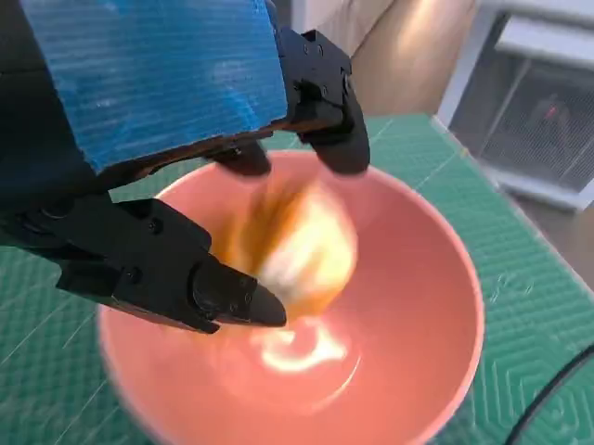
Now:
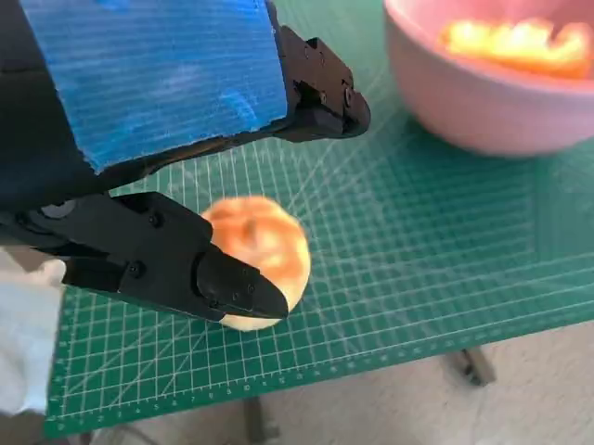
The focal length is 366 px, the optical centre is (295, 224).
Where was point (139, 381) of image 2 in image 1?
out of view
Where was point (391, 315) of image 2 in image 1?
out of view
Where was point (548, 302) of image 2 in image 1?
out of view
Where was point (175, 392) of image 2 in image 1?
out of view
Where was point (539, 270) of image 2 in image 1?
out of view
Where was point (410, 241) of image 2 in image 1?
out of view
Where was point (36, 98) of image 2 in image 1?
on the gripper
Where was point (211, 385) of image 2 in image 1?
out of view
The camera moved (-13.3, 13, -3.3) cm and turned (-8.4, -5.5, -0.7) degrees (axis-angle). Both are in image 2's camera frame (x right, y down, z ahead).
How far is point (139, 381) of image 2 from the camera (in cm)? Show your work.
In image 1: out of view, so can't triangulate
Depth ≈ 20.0 cm
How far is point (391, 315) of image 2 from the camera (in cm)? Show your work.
In image 1: out of view, so can't triangulate
Depth ≈ 22.0 cm
